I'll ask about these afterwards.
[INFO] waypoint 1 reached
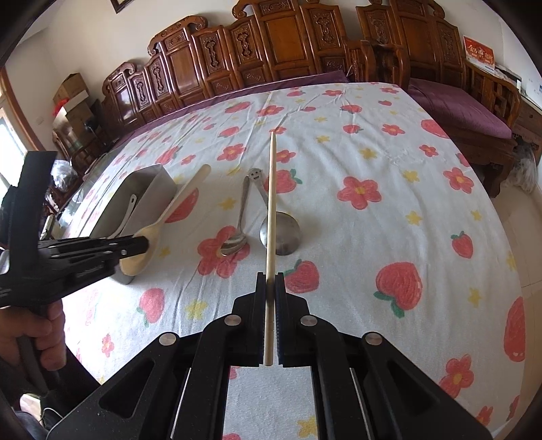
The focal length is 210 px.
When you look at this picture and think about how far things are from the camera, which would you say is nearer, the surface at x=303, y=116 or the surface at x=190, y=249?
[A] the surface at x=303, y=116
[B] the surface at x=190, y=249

B

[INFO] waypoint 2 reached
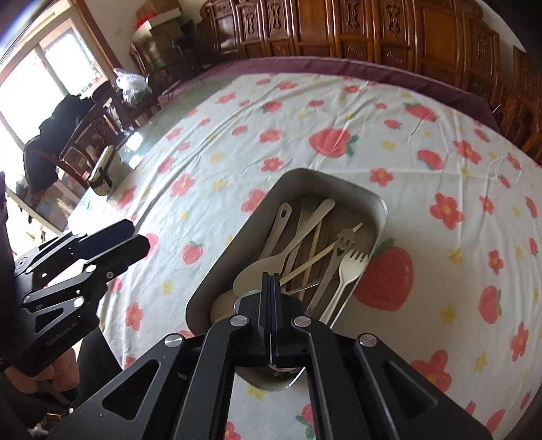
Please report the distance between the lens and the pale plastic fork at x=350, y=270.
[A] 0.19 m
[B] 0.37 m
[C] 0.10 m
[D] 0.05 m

A

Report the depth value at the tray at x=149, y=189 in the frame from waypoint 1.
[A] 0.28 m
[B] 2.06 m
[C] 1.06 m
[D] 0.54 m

A

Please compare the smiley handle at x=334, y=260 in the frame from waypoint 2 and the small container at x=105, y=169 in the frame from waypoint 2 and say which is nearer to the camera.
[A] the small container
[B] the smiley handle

B

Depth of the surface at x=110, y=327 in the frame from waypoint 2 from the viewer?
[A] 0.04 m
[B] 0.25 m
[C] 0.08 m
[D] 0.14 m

B

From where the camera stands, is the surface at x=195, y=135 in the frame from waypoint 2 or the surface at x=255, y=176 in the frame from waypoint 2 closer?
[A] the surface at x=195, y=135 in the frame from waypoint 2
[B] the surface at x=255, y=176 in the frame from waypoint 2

B

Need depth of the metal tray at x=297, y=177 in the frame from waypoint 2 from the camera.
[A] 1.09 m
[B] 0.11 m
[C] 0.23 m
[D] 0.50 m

C

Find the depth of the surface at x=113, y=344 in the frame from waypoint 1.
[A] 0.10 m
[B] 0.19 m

B

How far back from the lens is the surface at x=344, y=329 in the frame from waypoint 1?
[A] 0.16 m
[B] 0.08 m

A

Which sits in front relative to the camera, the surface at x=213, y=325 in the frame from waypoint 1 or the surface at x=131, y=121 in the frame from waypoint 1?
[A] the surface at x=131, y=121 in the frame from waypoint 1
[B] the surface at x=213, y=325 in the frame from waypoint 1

B

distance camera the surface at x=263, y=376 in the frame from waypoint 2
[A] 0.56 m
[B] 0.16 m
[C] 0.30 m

B

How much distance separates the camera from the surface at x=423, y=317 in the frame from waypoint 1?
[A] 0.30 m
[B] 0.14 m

B

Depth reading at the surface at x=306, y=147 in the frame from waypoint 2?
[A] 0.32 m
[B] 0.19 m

A

